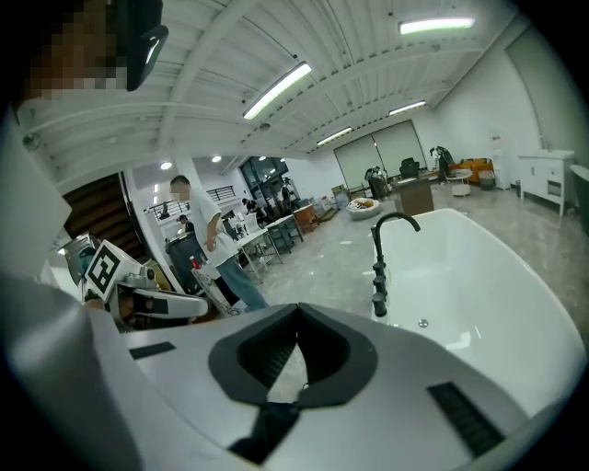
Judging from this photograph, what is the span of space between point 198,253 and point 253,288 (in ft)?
4.701

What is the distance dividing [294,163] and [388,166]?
13.085ft

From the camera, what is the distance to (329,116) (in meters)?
3.081

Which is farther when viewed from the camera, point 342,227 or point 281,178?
point 281,178

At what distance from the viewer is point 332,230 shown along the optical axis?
360.0cm

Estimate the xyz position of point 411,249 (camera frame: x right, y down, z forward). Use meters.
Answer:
(0.998, 0.111, 1.019)

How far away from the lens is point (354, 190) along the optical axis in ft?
18.438

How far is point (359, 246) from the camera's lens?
218.1 centimetres

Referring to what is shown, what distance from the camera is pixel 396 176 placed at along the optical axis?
4636mm

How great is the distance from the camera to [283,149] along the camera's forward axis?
4.391 meters

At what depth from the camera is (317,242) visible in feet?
10.452

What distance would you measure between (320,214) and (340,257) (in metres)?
3.606

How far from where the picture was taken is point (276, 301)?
5.638 feet

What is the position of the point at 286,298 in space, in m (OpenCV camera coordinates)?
(-0.142, 0.788, 1.694)

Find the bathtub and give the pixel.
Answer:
(478, 285)

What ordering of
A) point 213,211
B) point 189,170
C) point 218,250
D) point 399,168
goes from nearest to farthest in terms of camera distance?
1. point 213,211
2. point 218,250
3. point 189,170
4. point 399,168

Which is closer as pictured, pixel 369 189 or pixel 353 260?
pixel 353 260

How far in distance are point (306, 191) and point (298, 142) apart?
2.192 m
